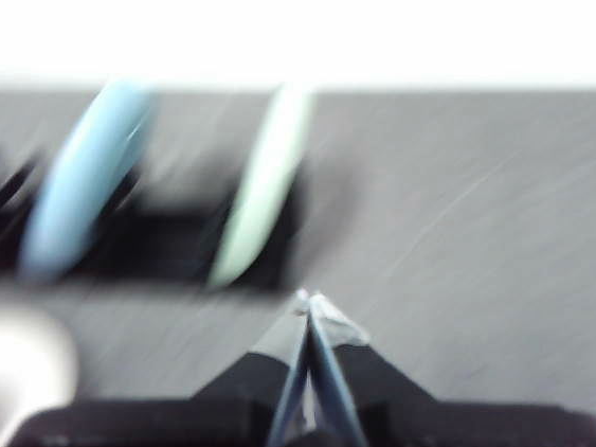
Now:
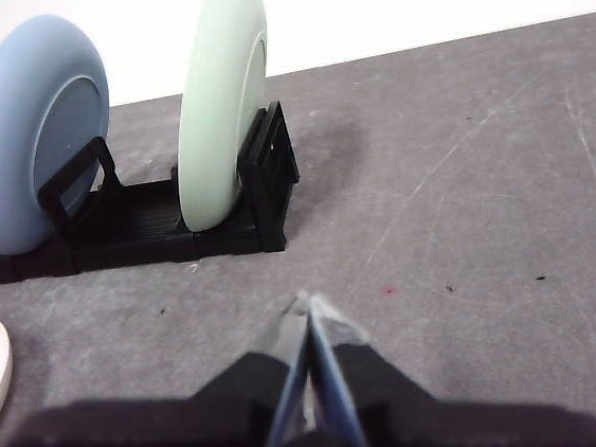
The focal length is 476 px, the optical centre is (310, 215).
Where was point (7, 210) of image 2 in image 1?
[68, 242]
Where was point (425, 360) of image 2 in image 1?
hidden
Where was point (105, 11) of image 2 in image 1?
out of view
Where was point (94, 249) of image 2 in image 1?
[129, 269]
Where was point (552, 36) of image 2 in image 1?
[535, 106]
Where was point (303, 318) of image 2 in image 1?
on the gripper
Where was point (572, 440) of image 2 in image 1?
on the gripper
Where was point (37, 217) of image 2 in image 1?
[85, 241]
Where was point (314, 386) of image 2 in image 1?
on the gripper
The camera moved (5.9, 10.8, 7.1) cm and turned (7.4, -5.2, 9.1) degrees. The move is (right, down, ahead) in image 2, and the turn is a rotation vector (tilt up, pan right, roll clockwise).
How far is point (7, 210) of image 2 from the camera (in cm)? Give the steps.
Same point in image 1: (68, 242)
Lens distortion: small
Corrected for the turn = (68, 242) rotated by (-7.4, 5.2, -9.1) degrees = (128, 336)
Parallax in y = 336 - 210 = 126 px
Pixels from centre = 336 - 215 = 121 px
Depth = (focal length * move down - pixels from centre * move ahead) / parallax = (476 * 10.8 - 121 * 7.1) / 126 = (5140.8 - 859.1) / 126 = 4281.7 / 126 = 34.0 cm
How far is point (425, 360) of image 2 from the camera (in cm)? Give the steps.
Same point in image 1: hidden, so can't triangulate
Estimated depth: about 25.9 cm
